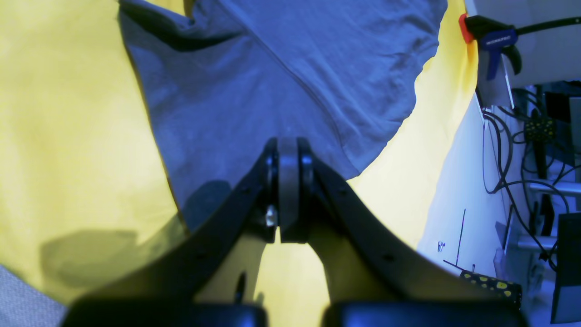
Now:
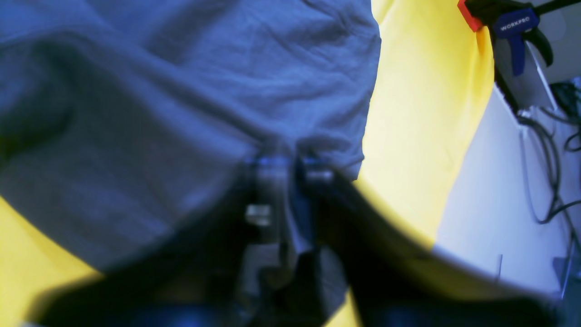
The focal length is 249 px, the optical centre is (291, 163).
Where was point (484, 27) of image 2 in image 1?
[474, 40]
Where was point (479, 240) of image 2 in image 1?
[457, 197]
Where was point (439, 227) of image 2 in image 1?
[437, 183]
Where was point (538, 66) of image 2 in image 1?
[506, 74]
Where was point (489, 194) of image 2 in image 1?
[464, 166]
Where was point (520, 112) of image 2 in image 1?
[484, 109]
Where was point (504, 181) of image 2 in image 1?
[472, 158]
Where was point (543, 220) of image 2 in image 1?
[490, 191]
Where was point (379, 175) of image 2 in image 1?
[411, 139]
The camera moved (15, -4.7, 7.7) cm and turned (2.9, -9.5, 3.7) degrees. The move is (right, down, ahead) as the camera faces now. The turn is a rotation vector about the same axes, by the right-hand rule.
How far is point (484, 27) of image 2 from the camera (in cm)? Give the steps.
In image 1: (474, 40)
Lens distortion: small
Corrected for the turn = (474, 40) rotated by (-2.9, 9.5, -3.7) degrees = (531, 24)
Shift in x = 531 − 484 = 47 px
Pixels from centre = 531 − 291 = 240 px
Depth = (focal length × move right − pixels from centre × move ahead) / shift = (249 × 15 − 240 × 7.7) / 47 = (3735 − 1848) / 47 = 1887 / 47 = 40.1 cm
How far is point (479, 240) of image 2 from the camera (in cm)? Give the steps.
In image 1: (457, 197)
Lens distortion: small
Corrected for the turn = (457, 197) rotated by (-2.9, 9.5, -3.7) degrees = (529, 202)
Shift in x = 529 − 479 = 50 px
Pixels from centre = 529 − 291 = 238 px
Depth = (focal length × move right − pixels from centre × move ahead) / shift = (249 × 15 − 238 × 7.7) / 50 = (3735 − 1832.6) / 50 = 1902.4 / 50 = 38.0 cm
